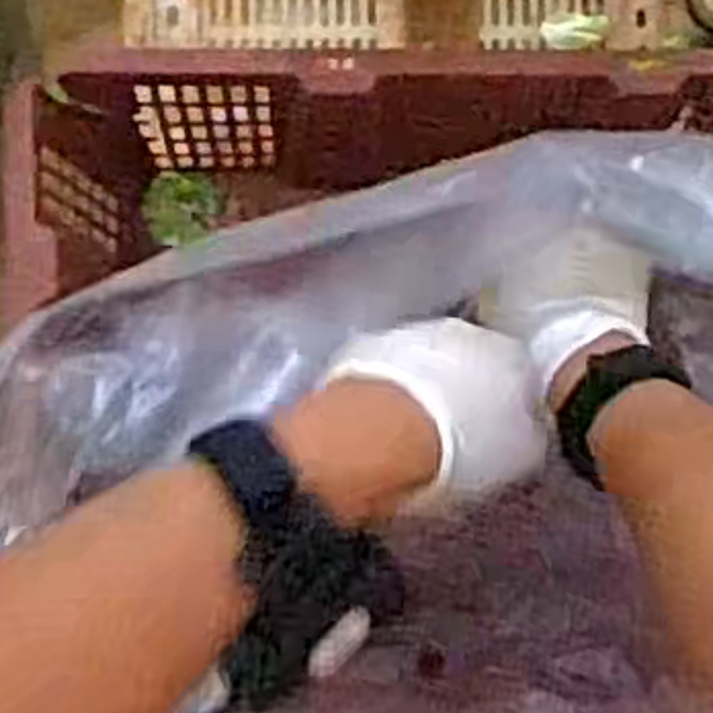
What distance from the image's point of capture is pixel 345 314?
58.9cm

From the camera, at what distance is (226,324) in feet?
1.828

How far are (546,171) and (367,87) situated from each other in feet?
0.545

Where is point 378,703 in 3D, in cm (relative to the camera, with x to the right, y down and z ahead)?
(1.0, 15.2, 57.1)

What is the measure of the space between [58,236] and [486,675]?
29.1 centimetres

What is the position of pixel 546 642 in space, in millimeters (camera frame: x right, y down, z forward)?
(94, 140, 631)

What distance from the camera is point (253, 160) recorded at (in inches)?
28.81

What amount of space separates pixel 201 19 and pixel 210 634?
1.819 feet

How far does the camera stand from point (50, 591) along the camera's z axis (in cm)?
37.7

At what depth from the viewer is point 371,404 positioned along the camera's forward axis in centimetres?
49.5

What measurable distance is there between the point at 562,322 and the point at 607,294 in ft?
0.136

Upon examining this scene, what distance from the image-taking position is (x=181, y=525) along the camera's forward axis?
394mm

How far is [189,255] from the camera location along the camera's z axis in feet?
1.694

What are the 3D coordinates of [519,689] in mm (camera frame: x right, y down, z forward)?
(77, 155, 601)

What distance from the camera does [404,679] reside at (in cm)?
59.0

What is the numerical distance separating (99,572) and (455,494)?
0.125 m

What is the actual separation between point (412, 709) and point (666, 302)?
0.279 m

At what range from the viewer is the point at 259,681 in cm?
45.3
